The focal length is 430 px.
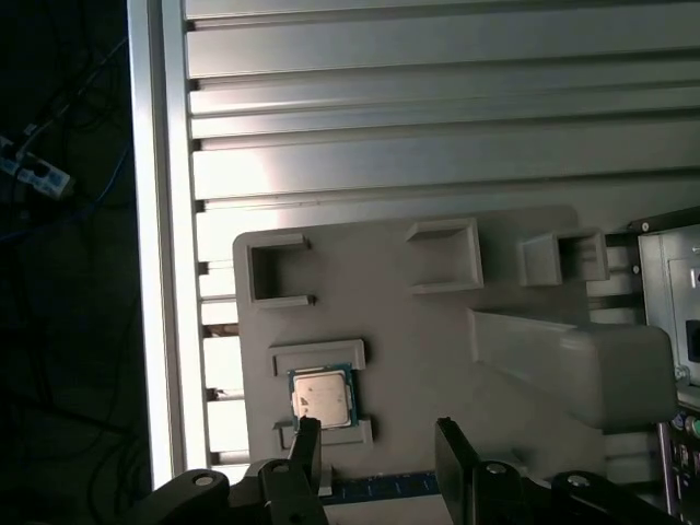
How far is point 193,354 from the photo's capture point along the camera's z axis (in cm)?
27.2

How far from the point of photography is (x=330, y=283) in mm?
268

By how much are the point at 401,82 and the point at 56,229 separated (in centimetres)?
112.1

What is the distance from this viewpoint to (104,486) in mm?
1067

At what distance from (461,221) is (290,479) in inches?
6.67

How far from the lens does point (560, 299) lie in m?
0.270

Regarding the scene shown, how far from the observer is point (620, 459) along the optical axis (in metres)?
0.272

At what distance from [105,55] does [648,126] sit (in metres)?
1.261

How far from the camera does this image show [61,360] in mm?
1072

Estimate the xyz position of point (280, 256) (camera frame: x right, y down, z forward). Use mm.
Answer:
(-43, -7, 268)

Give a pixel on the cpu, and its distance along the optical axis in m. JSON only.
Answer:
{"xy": [319, 391], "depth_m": 0.251}

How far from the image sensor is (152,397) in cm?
26.8

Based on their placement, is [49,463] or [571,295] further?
[49,463]

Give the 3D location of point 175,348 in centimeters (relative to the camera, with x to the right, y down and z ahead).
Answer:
(-11.1, 5.1, 27.4)

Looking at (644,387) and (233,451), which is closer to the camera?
(644,387)

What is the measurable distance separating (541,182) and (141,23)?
0.918 ft

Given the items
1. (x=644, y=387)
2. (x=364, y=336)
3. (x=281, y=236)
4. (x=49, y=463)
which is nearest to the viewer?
(x=644, y=387)

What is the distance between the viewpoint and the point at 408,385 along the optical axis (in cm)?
26.6
